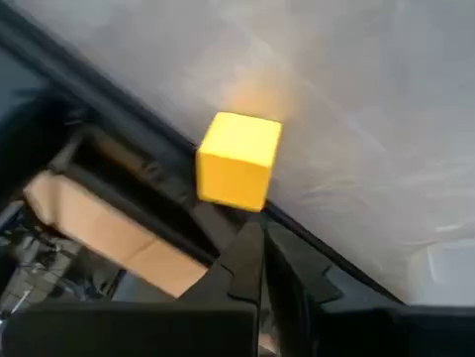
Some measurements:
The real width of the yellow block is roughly 0.03 m.
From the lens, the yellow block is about 0.14 m away.
